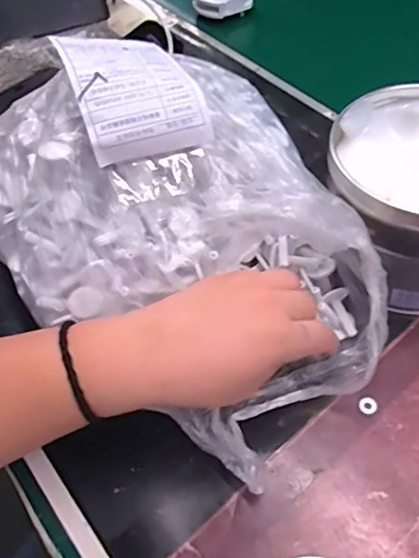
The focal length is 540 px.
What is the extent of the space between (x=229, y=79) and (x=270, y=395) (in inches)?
9.04

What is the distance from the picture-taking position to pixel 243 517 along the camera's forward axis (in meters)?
0.307

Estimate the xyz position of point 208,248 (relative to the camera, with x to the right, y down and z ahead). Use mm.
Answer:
(0, -20, 339)

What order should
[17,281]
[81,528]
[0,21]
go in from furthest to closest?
[0,21], [17,281], [81,528]

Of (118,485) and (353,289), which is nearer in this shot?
(118,485)

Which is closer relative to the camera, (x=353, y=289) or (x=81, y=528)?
(x=81, y=528)

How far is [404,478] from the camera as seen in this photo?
1.006 feet

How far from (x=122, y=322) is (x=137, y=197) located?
3.19 inches

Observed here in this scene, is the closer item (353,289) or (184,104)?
(184,104)

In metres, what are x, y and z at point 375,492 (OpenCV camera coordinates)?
(0.095, 0.121, 0.304)

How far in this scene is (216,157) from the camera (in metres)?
0.340

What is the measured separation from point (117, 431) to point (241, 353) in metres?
0.107

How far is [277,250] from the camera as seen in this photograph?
36.4cm

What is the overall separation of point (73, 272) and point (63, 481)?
121 millimetres

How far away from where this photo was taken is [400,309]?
365 mm

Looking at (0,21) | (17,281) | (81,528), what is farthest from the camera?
(0,21)

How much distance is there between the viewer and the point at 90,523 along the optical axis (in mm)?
316

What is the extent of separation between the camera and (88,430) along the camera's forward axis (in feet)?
1.126

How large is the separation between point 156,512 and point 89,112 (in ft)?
0.766

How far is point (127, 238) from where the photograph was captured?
333 mm

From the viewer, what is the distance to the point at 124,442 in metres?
0.339

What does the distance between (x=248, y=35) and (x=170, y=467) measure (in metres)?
0.538

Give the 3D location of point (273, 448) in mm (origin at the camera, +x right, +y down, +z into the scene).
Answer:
(39, 101, 325)
